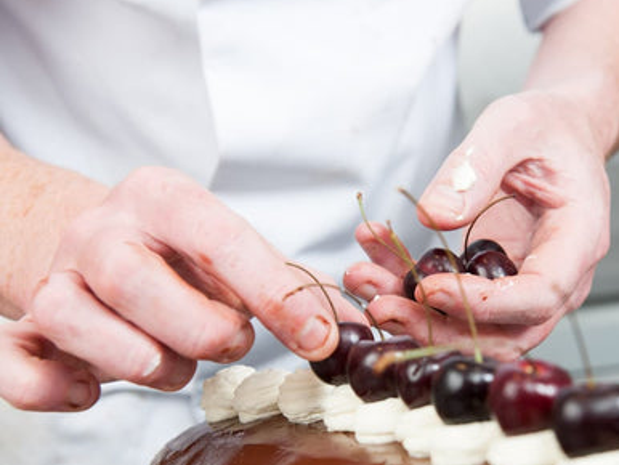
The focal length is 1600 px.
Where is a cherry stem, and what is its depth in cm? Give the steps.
Position in the image: (457, 276)
Endpoints: (404, 188), (483, 358)
Size in pixels = sqrt((483 - 404)**2 + (358 - 188)**2) = 187 px
Actual size ~ 5.3 cm
Distance = focal length * actual size / size in pixels = 1600 * 5.3 / 187 = 45.3 cm
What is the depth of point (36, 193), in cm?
54.6
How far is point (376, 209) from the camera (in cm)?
70.8
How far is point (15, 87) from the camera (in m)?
0.672
